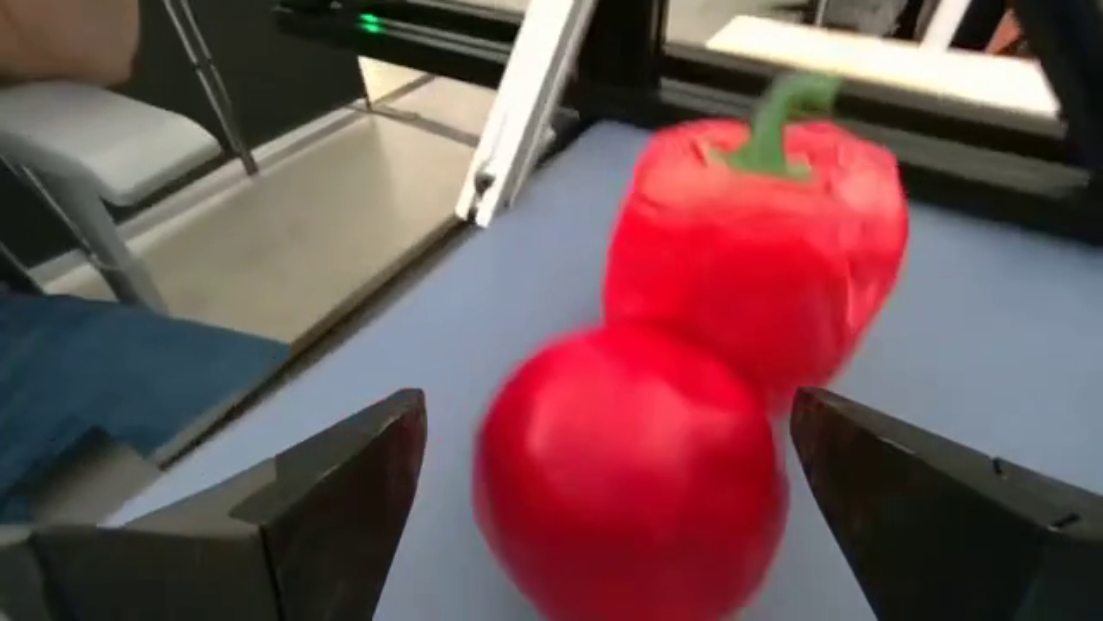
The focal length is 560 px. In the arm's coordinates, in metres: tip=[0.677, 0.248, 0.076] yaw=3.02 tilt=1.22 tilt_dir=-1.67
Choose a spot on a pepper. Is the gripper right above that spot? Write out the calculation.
Pepper: at (769, 242)
Where the gripper would land: (607, 410)
Gap right in the picture ≈ 0.034 m
Gap up in the picture ≈ 0.024 m
Picture right, in the arm's axes = (cos(yaw), sin(yaw)) = (cos(3.02), sin(3.02)) = (-0.993, 0.121)
Picture up, in the arm's axes = (-sin(yaw), cos(yaw)) = (-0.121, -0.993)
Move = gap right · picture right + gap up · picture up = 0.034 · (-0.993, 0.121) + 0.024 · (-0.121, -0.993) = (-0.037, -0.020) m
Goal = tip + move = (0.677, 0.248) + (-0.037, -0.020) = (0.640, 0.228) m
Distance to move = √((-0.037)² + (-0.020)²) = 0.042 m
Lined up (within 0.02 m)? 0.042 ≥ 0.02, so no
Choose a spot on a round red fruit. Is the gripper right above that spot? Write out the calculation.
Round red fruit: at (629, 466)
Where the gripper would land: (607, 410)
Gap right in the picture ≈ 0.003 m
Gap up in the picture ≈ -0.017 m
Picture right, in the arm's axes = (cos(yaw), sin(yaw)) = (cos(3.02), sin(3.02)) = (-0.993, 0.121)
Picture up, in the arm's axes = (-sin(yaw), cos(yaw)) = (-0.121, -0.993)
Move = gap right · picture right + gap up · picture up = 0.003 · (-0.993, 0.121) + (-0.017) · (-0.121, -0.993) = (-0.001, 0.017) m
Goal = tip + move = (0.677, 0.248) + (-0.001, 0.017) = (0.676, 0.265) m
Distance to move = √((-0.001)² + 0.017²) = 0.017 m
Lined up (within 0.02 m)? 0.017 < 0.02, so yes
